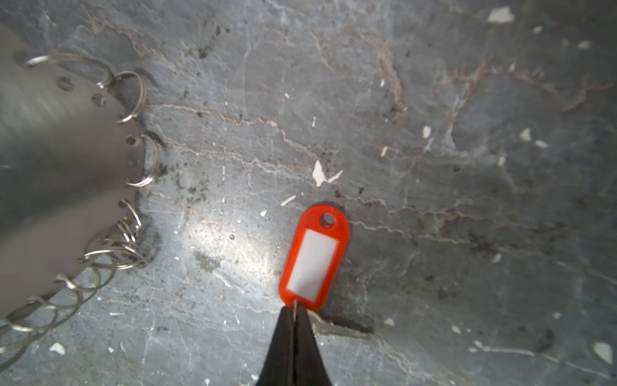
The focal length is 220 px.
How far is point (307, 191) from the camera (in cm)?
9.3
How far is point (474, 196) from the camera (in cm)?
8.1
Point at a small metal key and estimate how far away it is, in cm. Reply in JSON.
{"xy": [322, 327], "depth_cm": 10.0}
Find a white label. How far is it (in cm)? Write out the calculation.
Position in the image: (318, 247)
Edge pixels: (300, 296), (323, 234)
Size in the image = sqrt((323 - 300)^2 + (296 - 234)^2) = 66 px
Actual size ≈ 2.9 cm
Depth = focal length * actual size / size in the image = 220 * 2.9 / 66 = 9.7 cm
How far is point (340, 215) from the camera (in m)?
0.090
